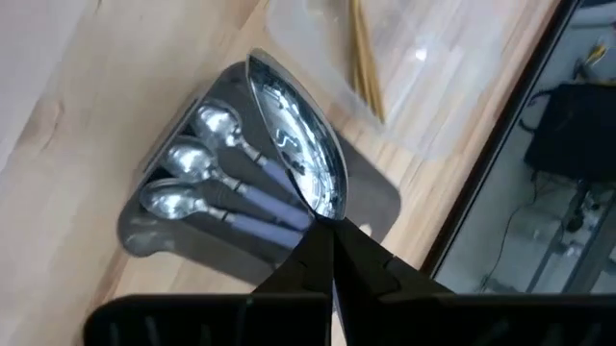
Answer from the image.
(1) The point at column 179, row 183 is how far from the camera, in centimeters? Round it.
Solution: 25 cm.
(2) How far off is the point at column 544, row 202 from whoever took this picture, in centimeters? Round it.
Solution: 238 cm.
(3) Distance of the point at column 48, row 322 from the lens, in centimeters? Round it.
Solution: 24 cm.
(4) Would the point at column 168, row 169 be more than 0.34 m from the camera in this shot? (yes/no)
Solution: No.
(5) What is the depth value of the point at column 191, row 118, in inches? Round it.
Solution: 9 in.
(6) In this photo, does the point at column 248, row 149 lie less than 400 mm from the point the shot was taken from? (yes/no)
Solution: Yes.
